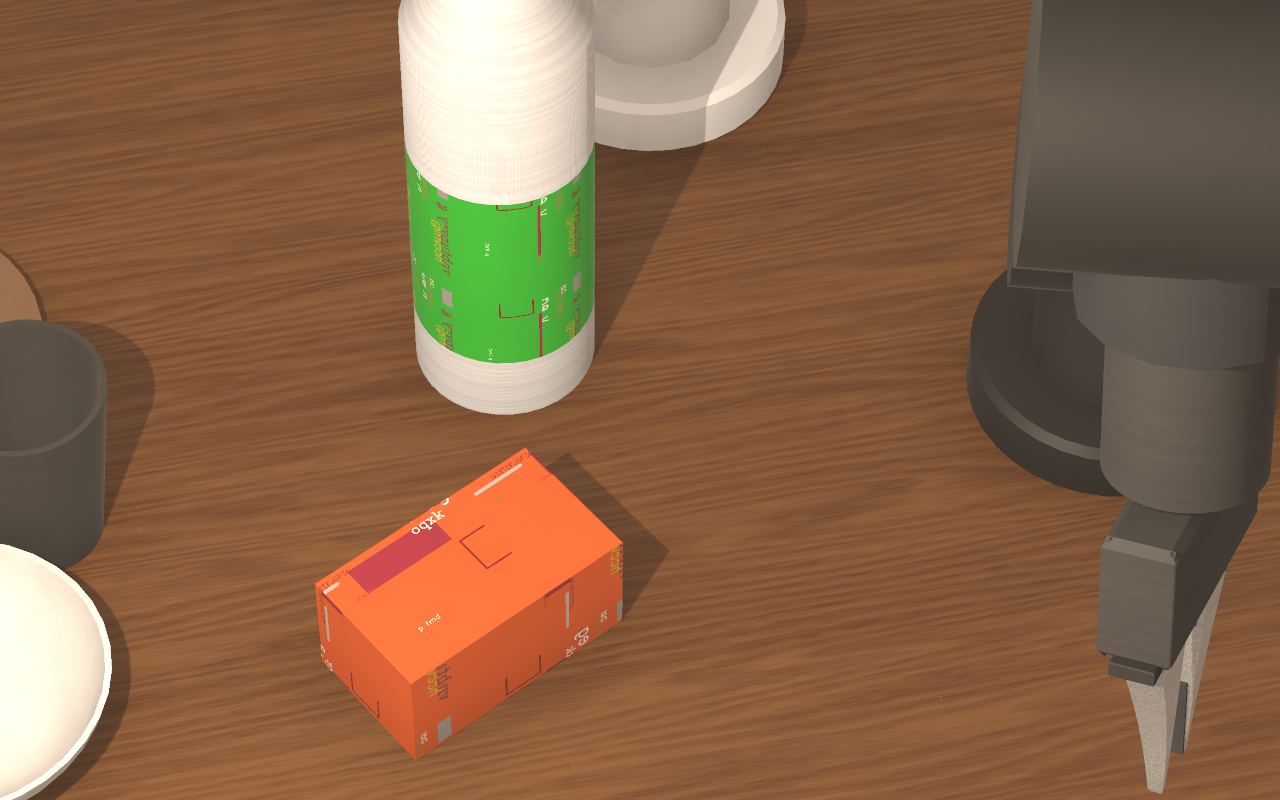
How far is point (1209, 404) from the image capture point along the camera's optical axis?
4.216ft

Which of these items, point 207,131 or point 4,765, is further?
point 207,131

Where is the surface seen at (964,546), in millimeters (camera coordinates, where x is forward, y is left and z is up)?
(1837, -154, -69)

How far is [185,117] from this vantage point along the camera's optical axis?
6.562 feet

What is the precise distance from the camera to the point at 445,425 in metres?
1.878

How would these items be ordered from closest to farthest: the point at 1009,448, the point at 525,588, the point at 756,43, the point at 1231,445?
the point at 1231,445 → the point at 525,588 → the point at 1009,448 → the point at 756,43

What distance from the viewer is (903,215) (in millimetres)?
1964

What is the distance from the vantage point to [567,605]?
1.761 meters

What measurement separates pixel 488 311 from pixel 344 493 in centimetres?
11.5

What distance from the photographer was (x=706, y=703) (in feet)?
5.840

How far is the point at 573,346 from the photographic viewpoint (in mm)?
1867

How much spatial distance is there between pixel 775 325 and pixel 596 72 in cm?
16.8

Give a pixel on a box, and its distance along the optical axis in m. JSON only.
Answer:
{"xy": [470, 602], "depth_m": 1.736}

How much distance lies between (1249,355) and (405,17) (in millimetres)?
568

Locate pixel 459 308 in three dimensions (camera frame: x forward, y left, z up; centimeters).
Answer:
(182.6, 8.5, 4.3)

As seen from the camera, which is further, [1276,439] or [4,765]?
[1276,439]

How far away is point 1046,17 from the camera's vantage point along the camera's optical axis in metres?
1.212

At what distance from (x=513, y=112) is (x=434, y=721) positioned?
10.89 inches
